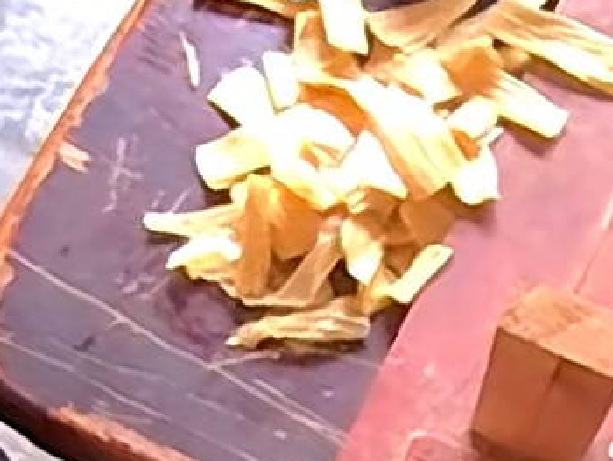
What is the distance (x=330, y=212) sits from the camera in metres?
0.46

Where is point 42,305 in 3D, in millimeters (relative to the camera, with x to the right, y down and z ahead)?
(-103, 29, 477)

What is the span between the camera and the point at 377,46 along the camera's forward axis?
0.52 meters

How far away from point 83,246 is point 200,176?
5.5 cm

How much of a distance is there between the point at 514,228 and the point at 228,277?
0.366 feet

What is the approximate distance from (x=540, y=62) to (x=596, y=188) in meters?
0.06

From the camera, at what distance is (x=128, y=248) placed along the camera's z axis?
48.7 centimetres

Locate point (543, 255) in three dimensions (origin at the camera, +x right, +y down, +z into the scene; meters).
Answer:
(0.091, 0.009, 0.462)

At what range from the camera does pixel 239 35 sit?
1.755ft

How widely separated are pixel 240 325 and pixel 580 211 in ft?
0.45

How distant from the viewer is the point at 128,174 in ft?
1.65

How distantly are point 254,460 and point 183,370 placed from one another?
4.6cm

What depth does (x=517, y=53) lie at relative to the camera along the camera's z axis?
20.11 inches

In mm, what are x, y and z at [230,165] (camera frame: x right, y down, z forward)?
(-31, -26, 498)

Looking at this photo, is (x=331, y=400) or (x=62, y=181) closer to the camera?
(x=331, y=400)

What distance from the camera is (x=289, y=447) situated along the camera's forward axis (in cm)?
44.3

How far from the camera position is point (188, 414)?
454 mm

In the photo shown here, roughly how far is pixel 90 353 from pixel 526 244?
0.17m

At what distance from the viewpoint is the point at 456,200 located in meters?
0.47
